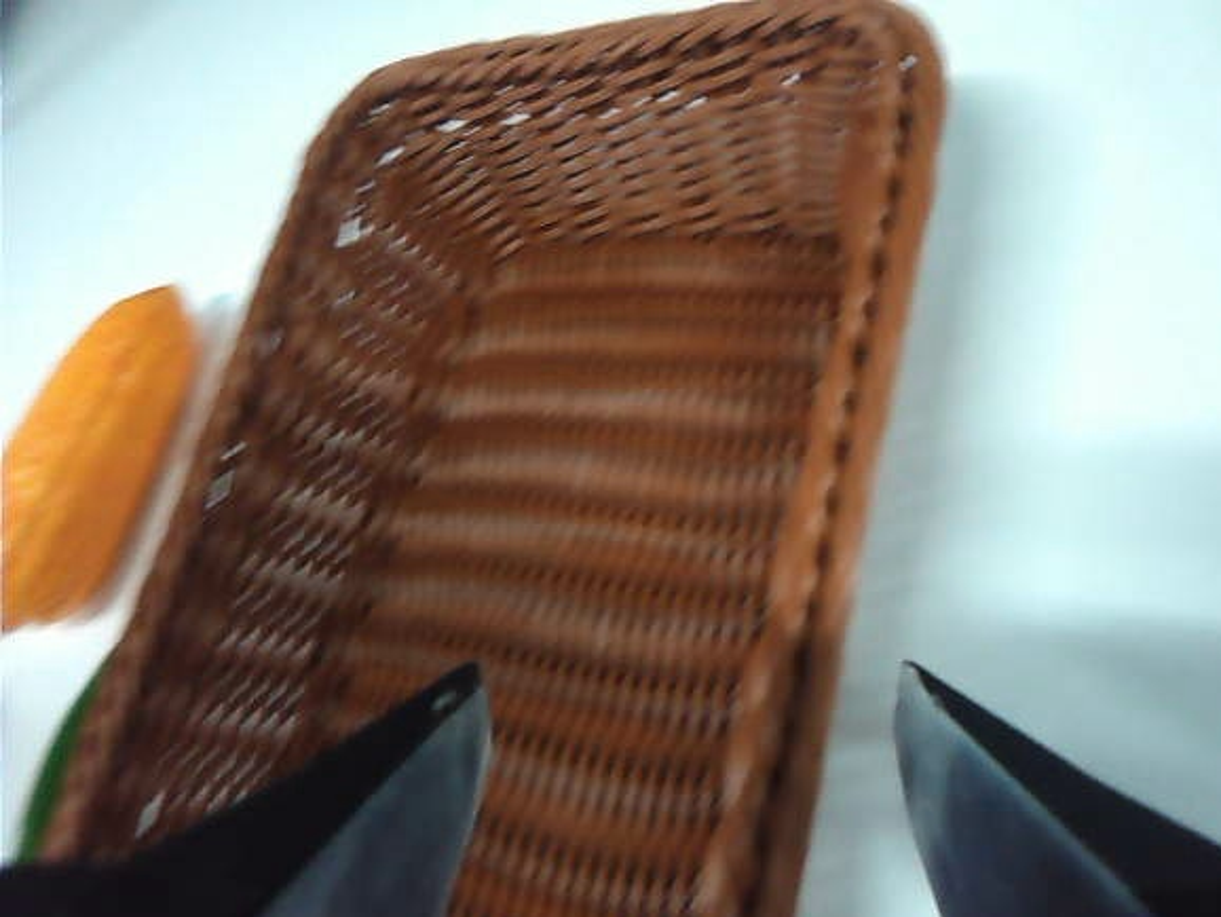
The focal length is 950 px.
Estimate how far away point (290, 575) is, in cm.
27.6
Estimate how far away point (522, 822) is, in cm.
25.4
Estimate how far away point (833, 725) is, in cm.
24.1
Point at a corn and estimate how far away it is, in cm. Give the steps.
Location: (87, 453)
Edge pixels: (11, 628), (158, 289)
Size in the image = sqrt((158 - 11)**2 + (628 - 289)**2) = 369 px
Real size ~ 13.0 cm
Depth = focal length * real size / size in the image = 950 * 13.0 / 369 = 33.5 cm
